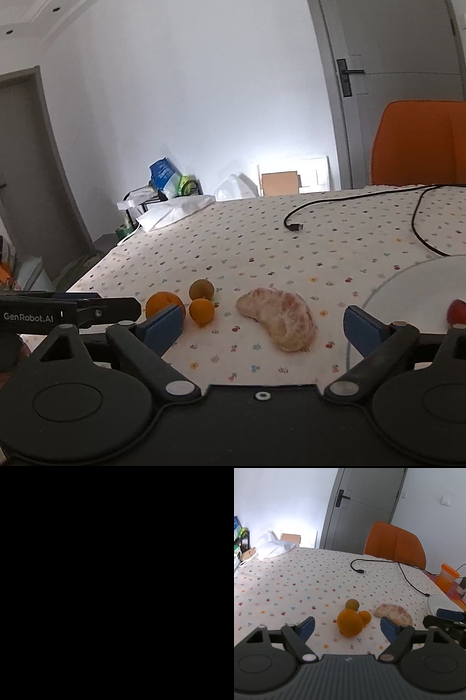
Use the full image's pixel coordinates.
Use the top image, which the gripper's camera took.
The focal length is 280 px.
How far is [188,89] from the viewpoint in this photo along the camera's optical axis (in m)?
1.701

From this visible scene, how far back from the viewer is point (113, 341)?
0.076 m

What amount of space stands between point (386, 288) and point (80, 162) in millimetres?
2799

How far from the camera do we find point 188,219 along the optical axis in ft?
1.834

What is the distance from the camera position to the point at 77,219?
2494 millimetres

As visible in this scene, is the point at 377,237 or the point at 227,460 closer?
the point at 227,460

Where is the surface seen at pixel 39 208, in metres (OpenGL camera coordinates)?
(-1.857, 0.240, -2.187)

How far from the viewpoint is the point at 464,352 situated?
59 mm

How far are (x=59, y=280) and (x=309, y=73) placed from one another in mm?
2652

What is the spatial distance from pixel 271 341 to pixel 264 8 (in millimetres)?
1789

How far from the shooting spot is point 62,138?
232.1 centimetres

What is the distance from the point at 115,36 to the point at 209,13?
2.733 ft

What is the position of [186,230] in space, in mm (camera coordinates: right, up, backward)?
(-83, 5, -504)

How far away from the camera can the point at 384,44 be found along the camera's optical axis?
1133 millimetres

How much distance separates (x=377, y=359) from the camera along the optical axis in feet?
0.204

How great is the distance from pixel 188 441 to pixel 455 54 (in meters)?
1.884

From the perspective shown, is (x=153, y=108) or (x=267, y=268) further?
(x=153, y=108)

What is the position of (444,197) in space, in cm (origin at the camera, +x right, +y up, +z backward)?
(34.8, 6.2, -36.6)

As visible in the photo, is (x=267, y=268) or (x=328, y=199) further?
(x=328, y=199)

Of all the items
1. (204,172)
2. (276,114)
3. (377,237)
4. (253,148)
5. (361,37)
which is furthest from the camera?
(204,172)

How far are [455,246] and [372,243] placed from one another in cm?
10.8

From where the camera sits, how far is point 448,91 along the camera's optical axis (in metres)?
1.088

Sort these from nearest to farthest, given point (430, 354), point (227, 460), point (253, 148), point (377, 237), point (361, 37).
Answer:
point (227, 460)
point (430, 354)
point (377, 237)
point (361, 37)
point (253, 148)
